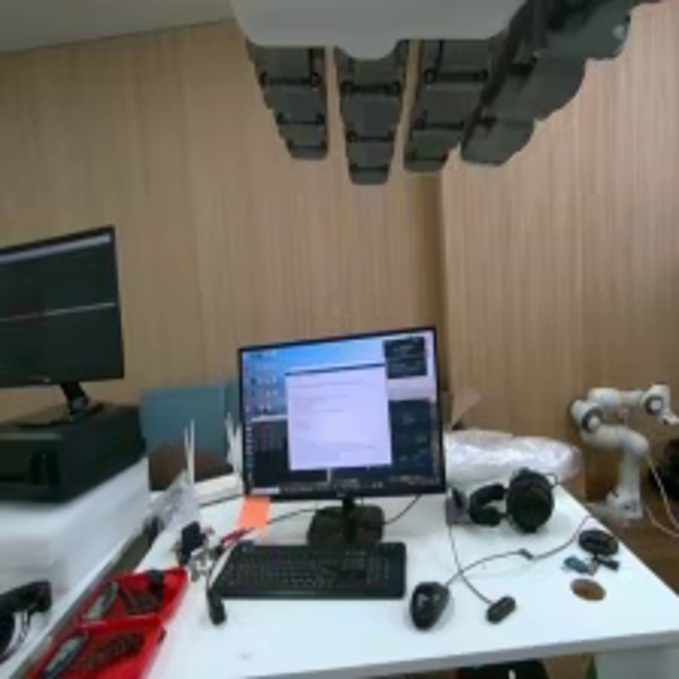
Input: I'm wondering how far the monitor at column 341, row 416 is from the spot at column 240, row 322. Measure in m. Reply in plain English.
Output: Straight line: 1.70 m.
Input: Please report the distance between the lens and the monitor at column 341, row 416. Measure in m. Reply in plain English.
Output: About 1.09 m from the camera.
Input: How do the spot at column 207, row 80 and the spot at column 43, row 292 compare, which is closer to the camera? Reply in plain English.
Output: The spot at column 43, row 292, I think.
